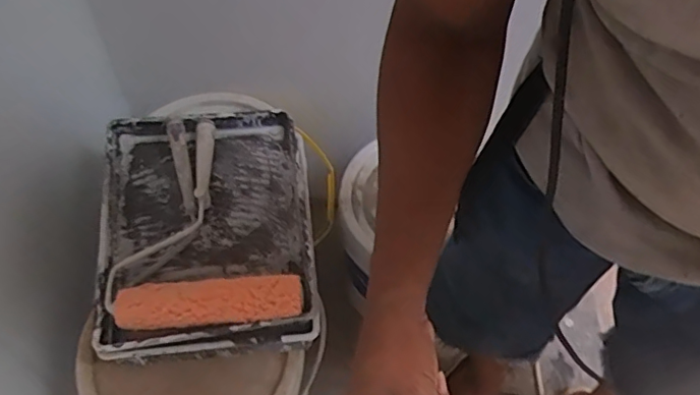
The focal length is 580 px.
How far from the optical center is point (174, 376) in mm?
783

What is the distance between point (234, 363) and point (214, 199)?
0.768ft

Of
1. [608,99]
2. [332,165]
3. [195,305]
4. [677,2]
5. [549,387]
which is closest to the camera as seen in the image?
[677,2]

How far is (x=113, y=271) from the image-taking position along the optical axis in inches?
29.36

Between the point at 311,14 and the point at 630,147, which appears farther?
the point at 311,14

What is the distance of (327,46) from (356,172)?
0.728 feet

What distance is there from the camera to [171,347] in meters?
0.707

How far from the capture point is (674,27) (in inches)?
9.21

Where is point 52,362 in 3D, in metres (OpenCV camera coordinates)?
(-0.488, 0.271, 0.949)

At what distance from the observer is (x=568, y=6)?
9.83 inches

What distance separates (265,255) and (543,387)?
0.639 m

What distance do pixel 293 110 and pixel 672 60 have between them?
0.662m

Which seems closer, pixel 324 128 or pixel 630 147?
pixel 630 147

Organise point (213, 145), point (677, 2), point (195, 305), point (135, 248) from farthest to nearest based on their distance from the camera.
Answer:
point (213, 145) → point (135, 248) → point (195, 305) → point (677, 2)

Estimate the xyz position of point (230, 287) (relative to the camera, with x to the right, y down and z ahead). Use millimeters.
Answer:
(-148, 112, 718)

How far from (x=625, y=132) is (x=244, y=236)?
1.910 feet

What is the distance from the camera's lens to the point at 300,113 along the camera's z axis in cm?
91.4

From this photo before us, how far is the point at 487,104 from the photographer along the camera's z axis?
1.477 ft

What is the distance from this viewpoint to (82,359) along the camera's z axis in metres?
0.750

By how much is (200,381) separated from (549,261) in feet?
1.579

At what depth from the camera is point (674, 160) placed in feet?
1.113

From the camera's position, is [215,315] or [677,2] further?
[215,315]

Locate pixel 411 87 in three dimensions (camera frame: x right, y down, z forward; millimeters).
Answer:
(45, -80, 421)
